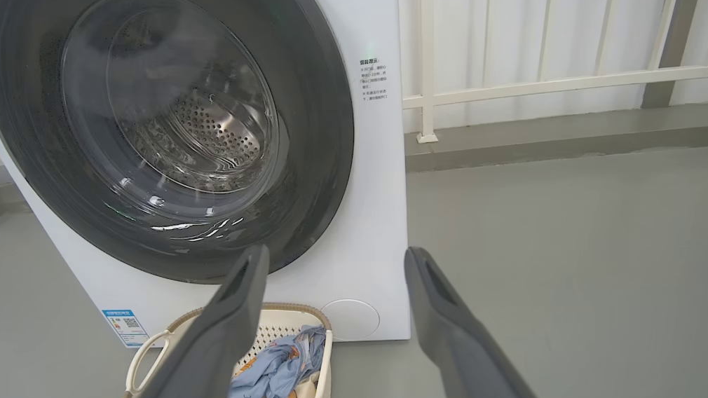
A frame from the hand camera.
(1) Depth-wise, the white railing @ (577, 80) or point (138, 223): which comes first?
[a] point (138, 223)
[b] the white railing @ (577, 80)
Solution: [a]
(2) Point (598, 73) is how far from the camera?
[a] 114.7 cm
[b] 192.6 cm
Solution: [a]
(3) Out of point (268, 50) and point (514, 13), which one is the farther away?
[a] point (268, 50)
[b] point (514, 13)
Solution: [b]
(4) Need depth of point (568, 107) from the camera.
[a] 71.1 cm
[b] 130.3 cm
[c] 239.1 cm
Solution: [b]
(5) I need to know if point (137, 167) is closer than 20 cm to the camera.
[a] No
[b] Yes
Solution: [a]
